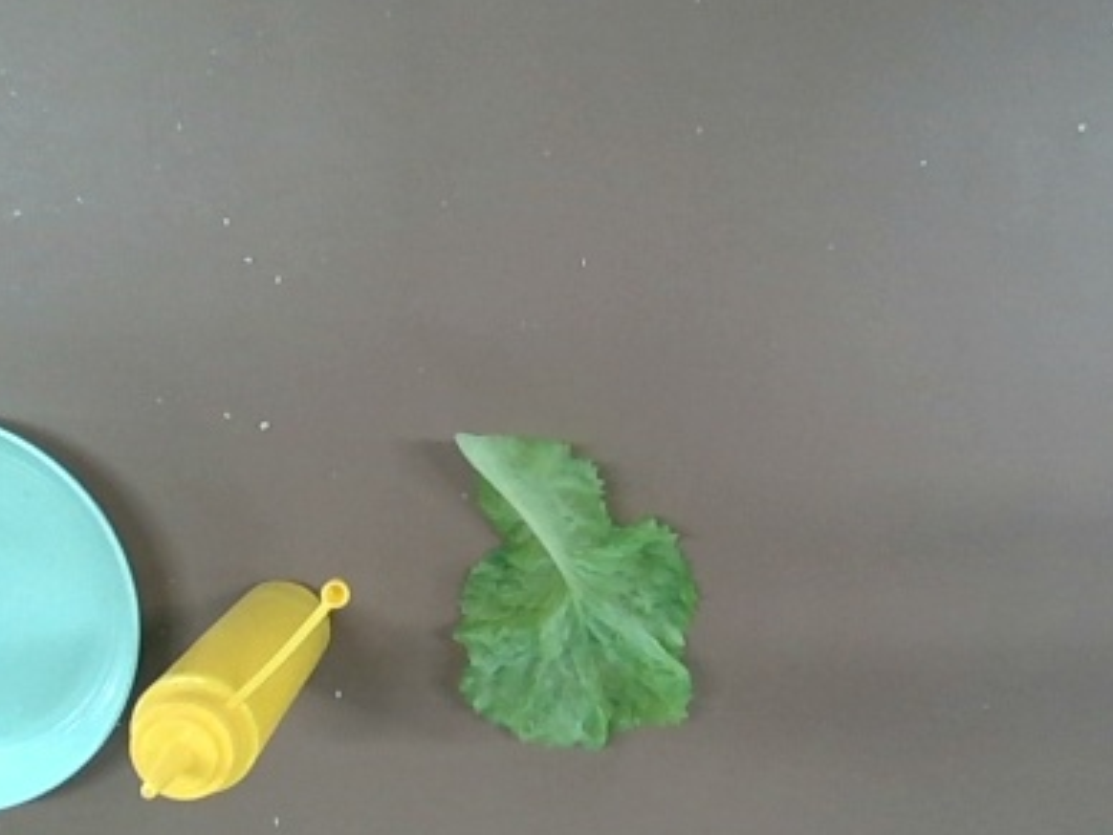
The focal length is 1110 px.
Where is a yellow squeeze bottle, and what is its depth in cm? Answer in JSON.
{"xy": [205, 721], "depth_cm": 39.2}
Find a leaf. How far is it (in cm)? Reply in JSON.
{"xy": [575, 621], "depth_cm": 52.5}
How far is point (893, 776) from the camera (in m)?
0.554
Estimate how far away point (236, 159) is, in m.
0.504
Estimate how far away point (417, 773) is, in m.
0.556
